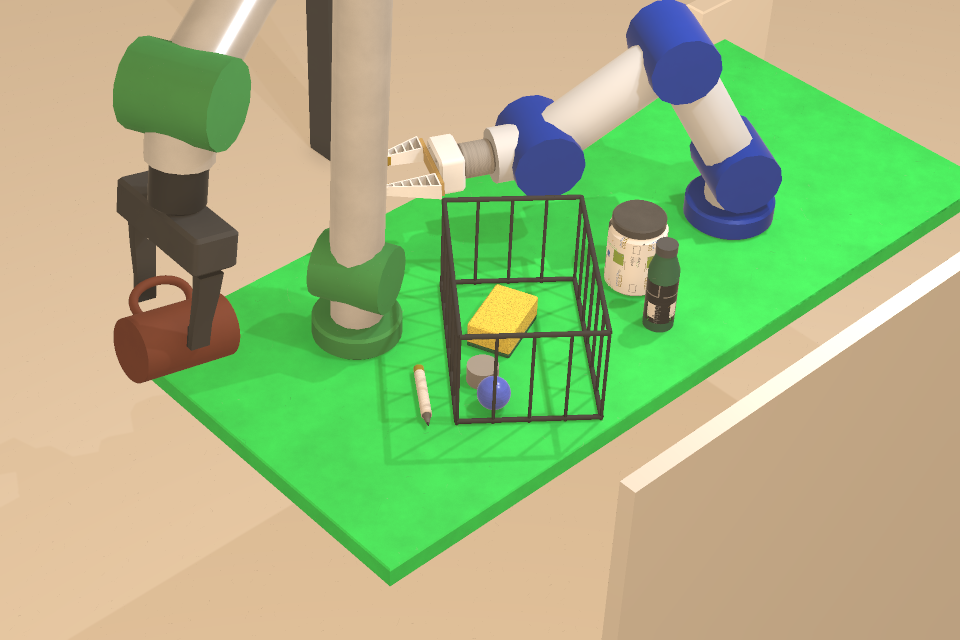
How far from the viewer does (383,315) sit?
250.5cm

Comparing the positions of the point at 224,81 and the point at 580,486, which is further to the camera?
the point at 580,486

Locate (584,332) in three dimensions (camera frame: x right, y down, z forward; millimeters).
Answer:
(129, 15, 2314)

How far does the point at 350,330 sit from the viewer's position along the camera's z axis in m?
2.479

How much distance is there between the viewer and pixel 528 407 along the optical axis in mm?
2389

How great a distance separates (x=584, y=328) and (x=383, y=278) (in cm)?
30.1

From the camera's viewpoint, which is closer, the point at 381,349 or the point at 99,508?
the point at 381,349

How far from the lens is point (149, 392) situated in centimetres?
377.7

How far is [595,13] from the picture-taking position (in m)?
4.965

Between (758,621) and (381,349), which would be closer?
(758,621)

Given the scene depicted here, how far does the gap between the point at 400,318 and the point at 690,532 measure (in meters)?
0.744

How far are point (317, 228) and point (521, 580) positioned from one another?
1131mm

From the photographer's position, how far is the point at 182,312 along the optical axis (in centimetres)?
193.5

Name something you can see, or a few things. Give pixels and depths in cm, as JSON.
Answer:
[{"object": "bottle", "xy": [662, 286], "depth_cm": 249.9}, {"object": "jar", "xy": [633, 245], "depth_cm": 254.5}]

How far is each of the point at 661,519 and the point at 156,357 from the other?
53.7 cm

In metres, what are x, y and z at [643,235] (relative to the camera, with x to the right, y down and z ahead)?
(0.222, -0.115, 2.537)

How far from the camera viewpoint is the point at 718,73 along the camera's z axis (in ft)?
8.271

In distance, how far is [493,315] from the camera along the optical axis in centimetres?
250.7
